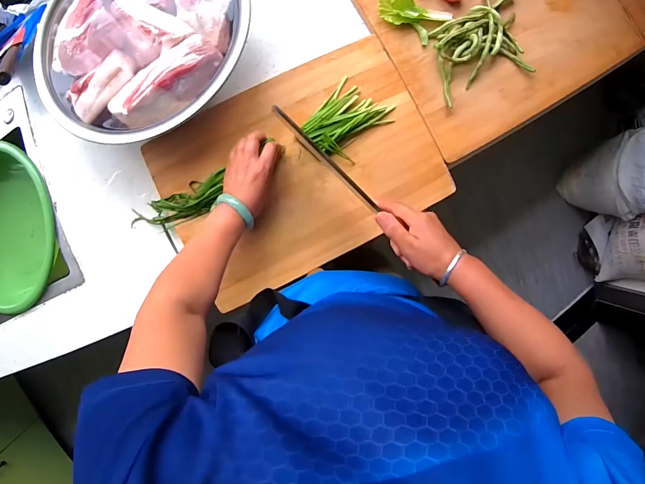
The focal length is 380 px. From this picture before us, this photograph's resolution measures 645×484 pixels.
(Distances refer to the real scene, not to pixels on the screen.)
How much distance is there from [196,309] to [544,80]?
0.732 m

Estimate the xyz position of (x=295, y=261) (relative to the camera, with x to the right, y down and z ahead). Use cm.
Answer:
(-4.2, 3.1, 59.4)

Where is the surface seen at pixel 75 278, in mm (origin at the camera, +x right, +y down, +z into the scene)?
(-445, 86, 583)

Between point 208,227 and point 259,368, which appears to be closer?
point 259,368

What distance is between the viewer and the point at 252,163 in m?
0.514

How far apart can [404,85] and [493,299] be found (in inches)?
15.11

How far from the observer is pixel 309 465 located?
0.175 metres

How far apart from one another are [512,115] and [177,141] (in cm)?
59.5

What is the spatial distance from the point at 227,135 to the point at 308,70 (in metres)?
0.167

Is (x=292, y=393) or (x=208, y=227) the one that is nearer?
(x=292, y=393)

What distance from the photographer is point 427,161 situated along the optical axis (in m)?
0.606

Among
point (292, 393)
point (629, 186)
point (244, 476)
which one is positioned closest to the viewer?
point (244, 476)

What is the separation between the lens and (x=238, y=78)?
569 millimetres

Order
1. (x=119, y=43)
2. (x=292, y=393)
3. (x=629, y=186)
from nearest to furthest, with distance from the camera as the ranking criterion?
(x=292, y=393) → (x=119, y=43) → (x=629, y=186)

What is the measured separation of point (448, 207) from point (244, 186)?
148.1cm

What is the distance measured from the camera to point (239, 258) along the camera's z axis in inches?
23.22

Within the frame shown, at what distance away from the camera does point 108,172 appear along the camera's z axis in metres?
0.577

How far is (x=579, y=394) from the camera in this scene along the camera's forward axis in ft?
0.935

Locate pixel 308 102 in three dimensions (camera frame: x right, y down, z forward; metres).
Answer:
(-0.023, -0.218, 0.569)

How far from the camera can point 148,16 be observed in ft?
1.484

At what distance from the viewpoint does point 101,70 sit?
0.440 m

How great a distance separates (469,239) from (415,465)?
166.7cm
